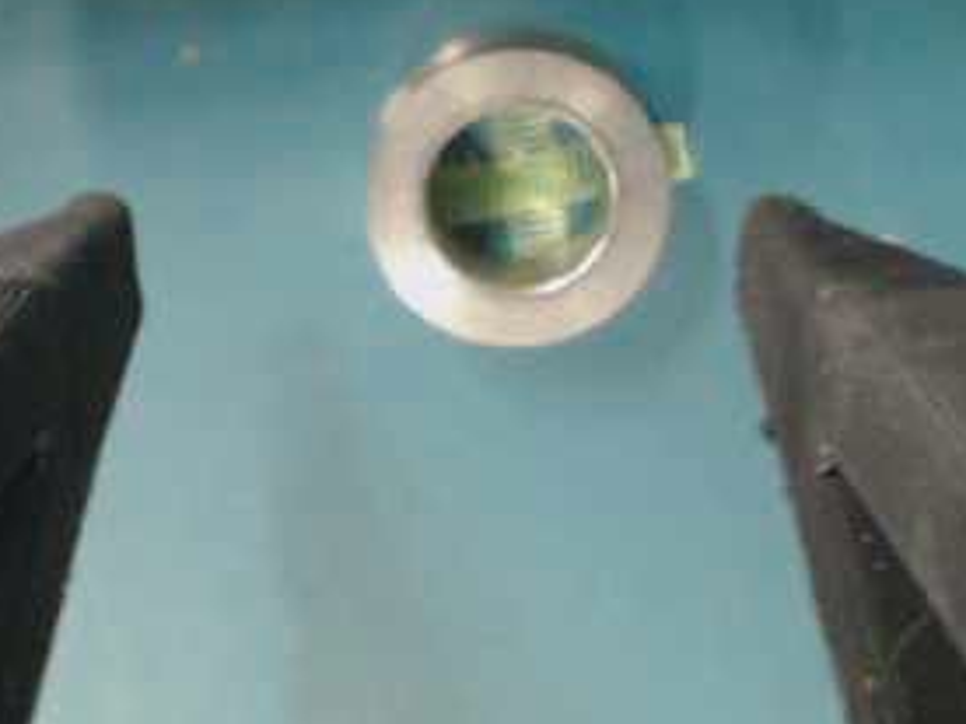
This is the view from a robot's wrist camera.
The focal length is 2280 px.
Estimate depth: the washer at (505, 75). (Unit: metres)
0.183 m
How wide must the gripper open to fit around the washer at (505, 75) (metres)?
0.025 m
